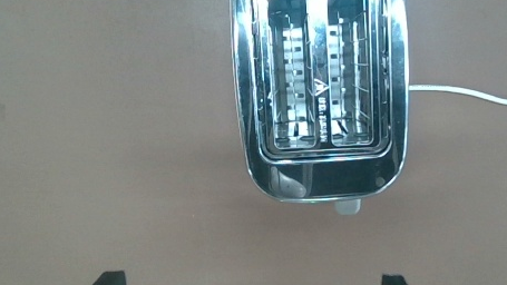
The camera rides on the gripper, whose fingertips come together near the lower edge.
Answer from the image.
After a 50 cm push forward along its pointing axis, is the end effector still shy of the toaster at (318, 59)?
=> No
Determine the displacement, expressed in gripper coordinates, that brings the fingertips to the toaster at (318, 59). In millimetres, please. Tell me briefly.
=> You'd move 41 mm right, 94 mm up and 242 mm forward.
